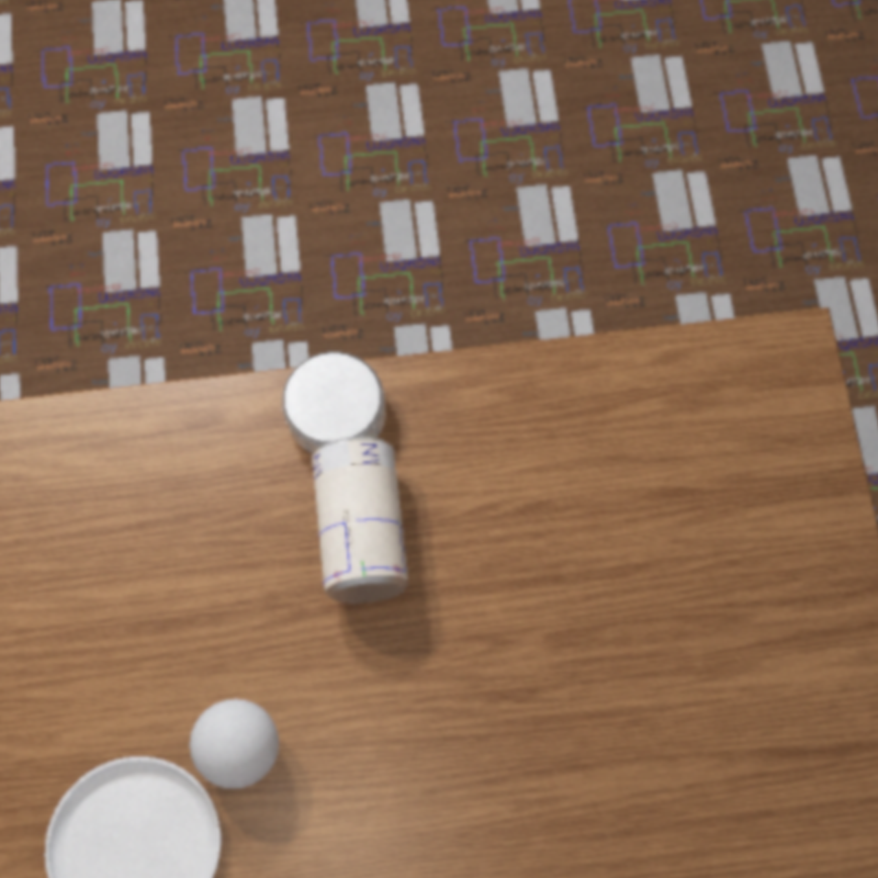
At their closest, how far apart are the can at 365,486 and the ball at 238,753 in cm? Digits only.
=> 10.2
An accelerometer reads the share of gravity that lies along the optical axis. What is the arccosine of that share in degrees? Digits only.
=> 21
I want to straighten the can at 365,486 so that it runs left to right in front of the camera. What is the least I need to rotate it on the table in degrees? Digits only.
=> 83
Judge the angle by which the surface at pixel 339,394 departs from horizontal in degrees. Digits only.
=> 0
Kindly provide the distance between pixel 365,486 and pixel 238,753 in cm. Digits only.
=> 22.8
